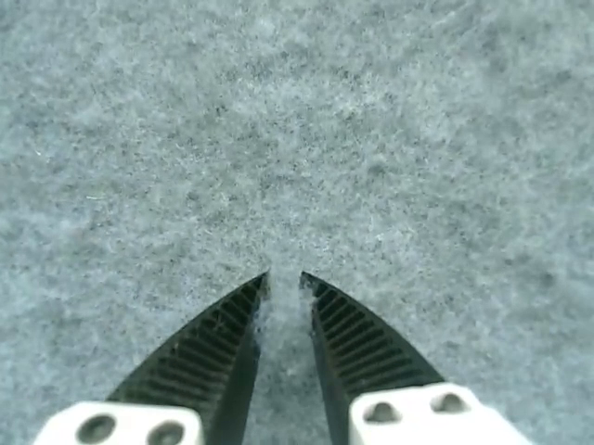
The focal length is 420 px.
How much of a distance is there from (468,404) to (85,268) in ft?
0.389

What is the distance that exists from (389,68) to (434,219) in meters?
0.050

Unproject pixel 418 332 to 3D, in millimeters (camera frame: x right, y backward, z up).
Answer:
(36, -126, -33)

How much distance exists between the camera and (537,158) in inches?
4.96

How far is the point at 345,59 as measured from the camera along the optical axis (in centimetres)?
13.4

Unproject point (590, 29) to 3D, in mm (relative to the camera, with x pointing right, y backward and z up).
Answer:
(90, -127, 59)

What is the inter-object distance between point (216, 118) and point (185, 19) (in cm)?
3.5

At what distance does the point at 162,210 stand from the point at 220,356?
5.8 centimetres

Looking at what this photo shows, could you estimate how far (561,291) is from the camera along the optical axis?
0.123 meters

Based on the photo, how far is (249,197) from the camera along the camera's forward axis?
0.134m

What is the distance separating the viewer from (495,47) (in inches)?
5.10

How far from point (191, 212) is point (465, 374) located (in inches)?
3.82

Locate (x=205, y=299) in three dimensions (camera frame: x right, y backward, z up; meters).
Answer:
(-0.029, -0.133, -0.024)

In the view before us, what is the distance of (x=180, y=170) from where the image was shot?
136mm

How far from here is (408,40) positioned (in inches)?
5.20

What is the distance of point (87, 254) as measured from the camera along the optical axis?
137mm

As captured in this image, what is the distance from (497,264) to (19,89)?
0.167 metres

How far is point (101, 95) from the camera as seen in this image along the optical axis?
0.140 meters
